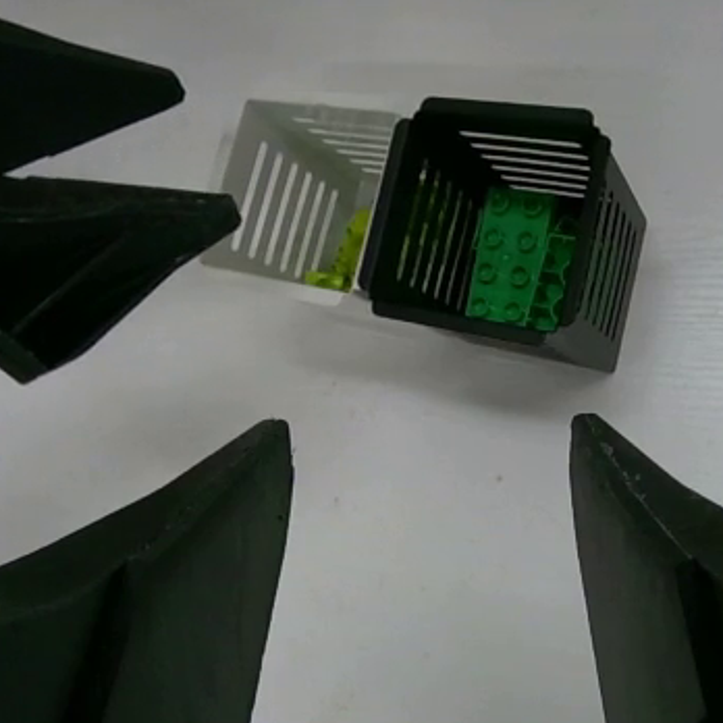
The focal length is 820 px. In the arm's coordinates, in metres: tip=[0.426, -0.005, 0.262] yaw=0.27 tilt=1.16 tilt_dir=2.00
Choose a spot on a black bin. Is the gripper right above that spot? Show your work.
Black bin: pixel (458, 150)
Going straight down, the gripper lands at: (639, 498)
Offset right in the picture: about -0.052 m
Offset up in the picture: about 0.139 m
Picture right, in the arm's axes = (cos(yaw), sin(yaw)) = (cos(0.27), sin(0.27)) = (0.964, 0.267)
Picture up, in the arm's axes = (-sin(yaw), cos(yaw)) = (-0.267, 0.964)
Move = offset right * picture right + offset up * picture up = -0.052 * (0.964, 0.267) + 0.139 * (-0.267, 0.964) = (-0.087, 0.120) m
Goal = tip + move = (0.426, -0.005) + (-0.087, 0.120) = (0.339, 0.115) m
Length of the move = sqrt((-0.087)^2 + 0.120^2) = 0.148 m
Lined up (within 0.02 m)? 0.148 >= 0.02, so no
